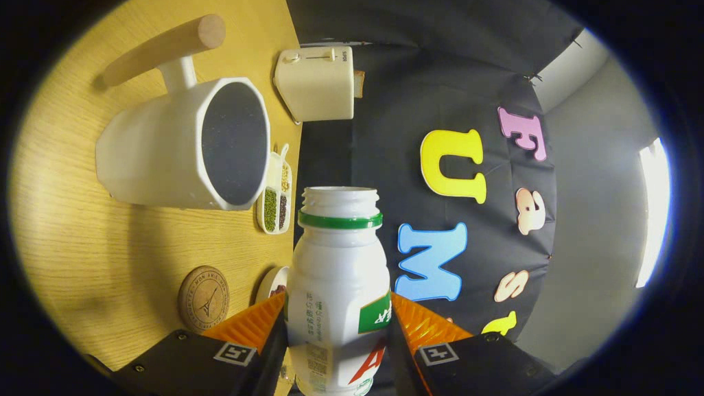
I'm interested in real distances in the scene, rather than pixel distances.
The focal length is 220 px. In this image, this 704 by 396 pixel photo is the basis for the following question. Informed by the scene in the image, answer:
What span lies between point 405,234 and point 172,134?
75.5cm

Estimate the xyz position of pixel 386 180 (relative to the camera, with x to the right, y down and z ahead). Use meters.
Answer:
(0.121, -0.069, 0.775)

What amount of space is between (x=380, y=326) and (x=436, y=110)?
958 millimetres

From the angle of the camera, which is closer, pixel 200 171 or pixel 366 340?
pixel 200 171

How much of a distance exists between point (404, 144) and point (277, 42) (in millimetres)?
588

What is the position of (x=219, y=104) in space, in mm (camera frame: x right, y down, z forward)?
(-73, -61, 99)

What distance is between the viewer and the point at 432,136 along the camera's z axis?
821mm

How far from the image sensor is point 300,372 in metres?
0.101

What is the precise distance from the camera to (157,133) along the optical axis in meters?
0.068

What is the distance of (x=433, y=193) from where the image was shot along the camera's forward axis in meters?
0.786

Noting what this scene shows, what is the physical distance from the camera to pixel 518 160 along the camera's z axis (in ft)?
2.823

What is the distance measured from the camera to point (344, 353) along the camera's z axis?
0.088 m

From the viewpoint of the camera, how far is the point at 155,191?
7.9 cm

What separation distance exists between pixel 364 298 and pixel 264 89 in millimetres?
425

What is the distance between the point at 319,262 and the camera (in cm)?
9.4

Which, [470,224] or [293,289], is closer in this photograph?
[293,289]

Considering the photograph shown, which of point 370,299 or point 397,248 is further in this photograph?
point 397,248

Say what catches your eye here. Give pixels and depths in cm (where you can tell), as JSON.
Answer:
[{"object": "desk", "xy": [82, 252]}, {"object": "white cup", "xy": [185, 145], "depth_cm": 6.6}, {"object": "bottle", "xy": [336, 293], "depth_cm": 8.9}, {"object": "round coaster", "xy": [204, 298], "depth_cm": 17.3}]
